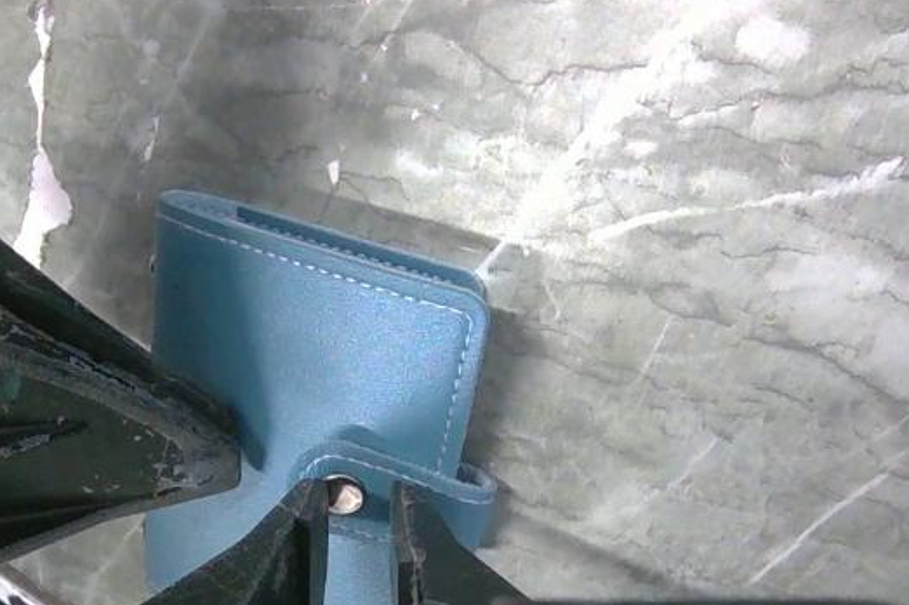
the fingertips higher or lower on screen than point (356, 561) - higher
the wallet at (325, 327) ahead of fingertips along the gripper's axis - 1.0 in
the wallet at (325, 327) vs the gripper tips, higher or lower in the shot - higher
